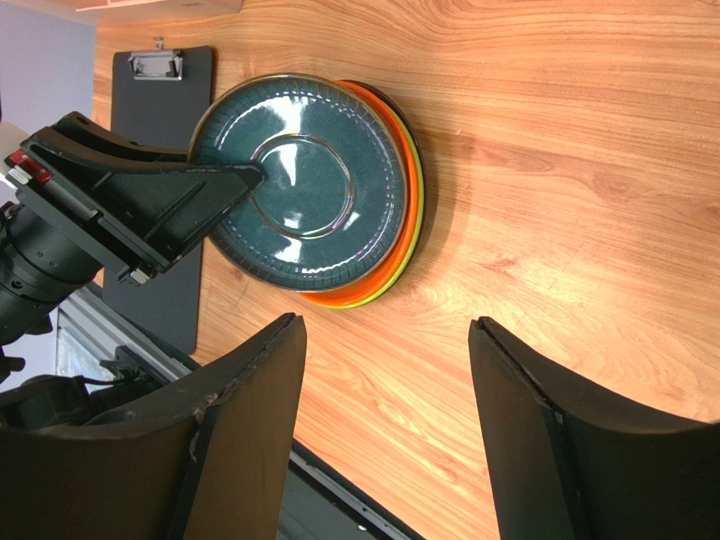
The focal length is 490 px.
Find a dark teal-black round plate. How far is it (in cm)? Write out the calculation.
Pixel: (310, 235)
Edge pixels: (275, 75), (330, 289)
Apparent size = sqrt((330 - 275)^2 + (289 - 75)^2) = 221 px
Physical size: about 13.4 cm
Distance from the camera = focal length * physical size / apparent size = 490 * 13.4 / 221 = 29.7 cm
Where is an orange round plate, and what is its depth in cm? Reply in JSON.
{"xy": [356, 291], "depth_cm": 32.4}
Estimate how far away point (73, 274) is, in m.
0.295
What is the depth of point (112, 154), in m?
0.294
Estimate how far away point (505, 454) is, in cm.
10.0
